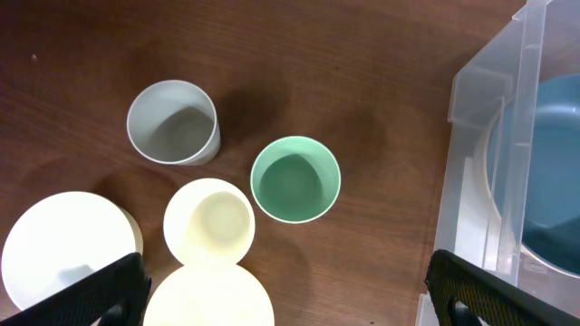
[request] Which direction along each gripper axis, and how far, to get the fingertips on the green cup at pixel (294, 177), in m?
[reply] 0.005 m to the right / 0.091 m down / 0.226 m forward
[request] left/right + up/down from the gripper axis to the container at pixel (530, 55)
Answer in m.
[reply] 0.183 m to the right / 0.049 m up
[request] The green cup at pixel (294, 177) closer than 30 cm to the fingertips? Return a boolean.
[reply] True
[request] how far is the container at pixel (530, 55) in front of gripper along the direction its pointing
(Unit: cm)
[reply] Around 16.4 cm
